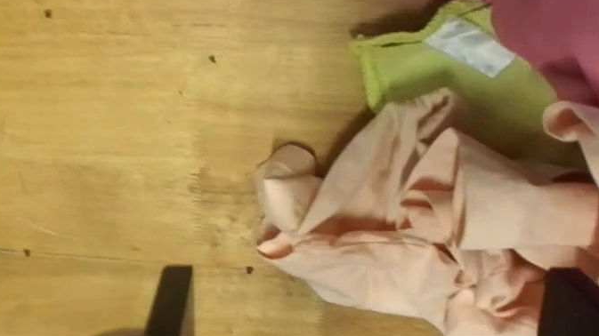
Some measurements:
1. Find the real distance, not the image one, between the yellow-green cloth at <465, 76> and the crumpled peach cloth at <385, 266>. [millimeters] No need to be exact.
116 millimeters.
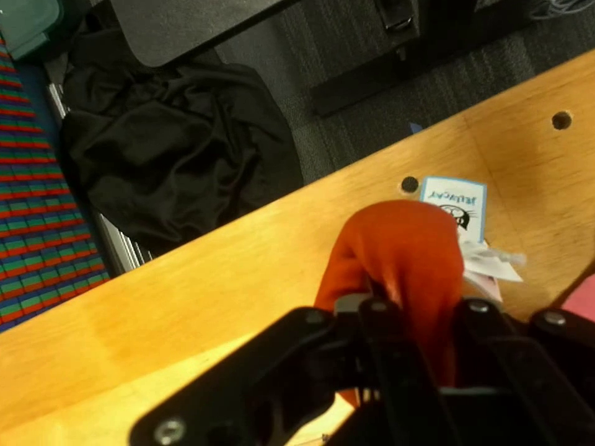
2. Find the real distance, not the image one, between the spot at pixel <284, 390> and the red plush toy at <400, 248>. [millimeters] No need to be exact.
60 millimeters.
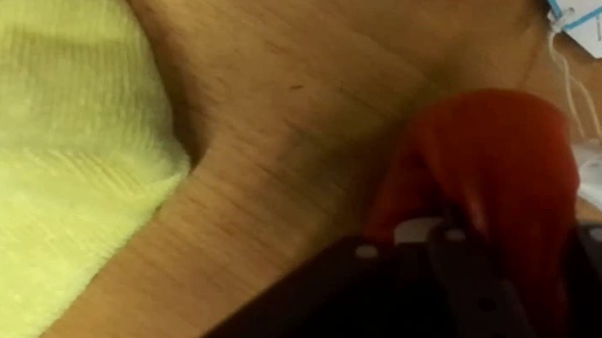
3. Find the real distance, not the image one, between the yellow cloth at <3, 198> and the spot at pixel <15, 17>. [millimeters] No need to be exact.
54 millimeters.
